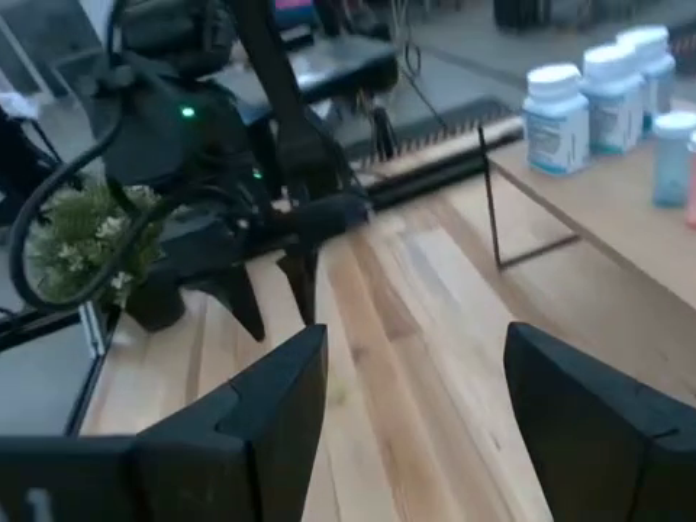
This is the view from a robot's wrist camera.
<question>Answer false or true: the small bluish bottle at (676, 125) is to the left of the white-capped small bottle at (557, 118).</question>
<answer>false</answer>
<question>With the camera looking straight north, which compass direction, east or west, leads from the white-capped small bottle at (557, 118) toward the small bluish bottle at (676, 125)?</question>
<answer>east</answer>
